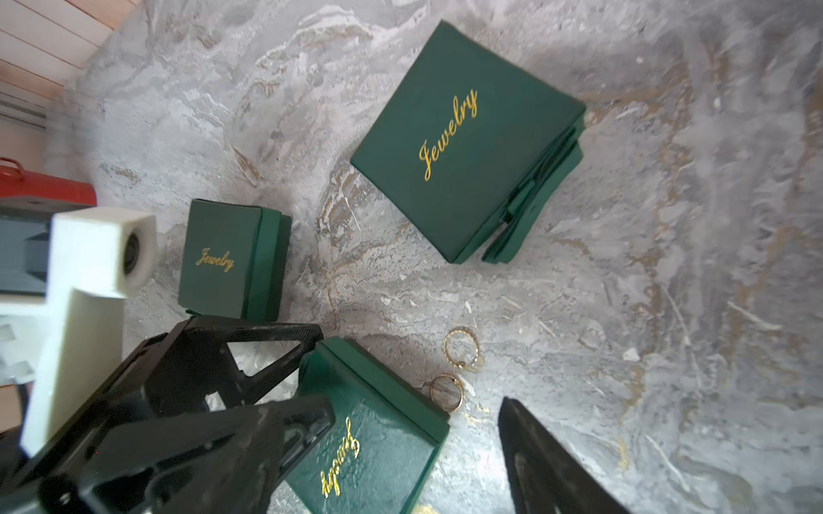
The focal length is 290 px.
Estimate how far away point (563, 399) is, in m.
0.148
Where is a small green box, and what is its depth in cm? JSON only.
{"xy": [227, 260], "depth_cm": 21.7}
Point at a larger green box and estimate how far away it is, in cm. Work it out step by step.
Location: (468, 138)
Edges: (389, 100), (546, 202)
Size in the image = sqrt((546 - 389)^2 + (202 - 100)^2) = 187 px
Physical size ≈ 9.9 cm
Depth = focal length * physical size / size in the image = 290 * 9.9 / 187 = 15.4 cm
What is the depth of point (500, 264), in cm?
16.6
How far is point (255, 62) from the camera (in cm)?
27.2
